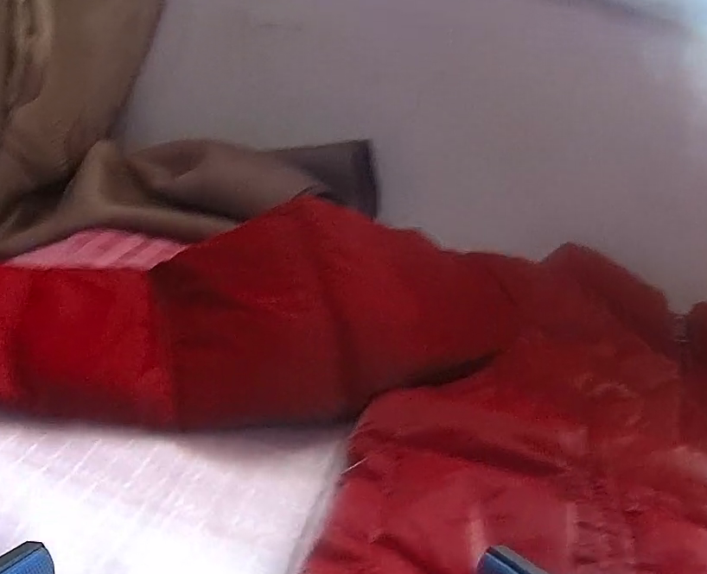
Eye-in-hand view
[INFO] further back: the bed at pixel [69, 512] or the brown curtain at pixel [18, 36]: the brown curtain
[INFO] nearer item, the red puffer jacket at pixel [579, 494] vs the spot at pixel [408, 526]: the spot at pixel [408, 526]
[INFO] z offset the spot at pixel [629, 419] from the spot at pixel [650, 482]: 0.080 meters
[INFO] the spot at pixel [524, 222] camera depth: 0.756 meters
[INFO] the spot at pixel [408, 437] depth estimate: 0.341 meters
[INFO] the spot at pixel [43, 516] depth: 0.262 meters
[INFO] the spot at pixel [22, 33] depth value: 0.673 meters
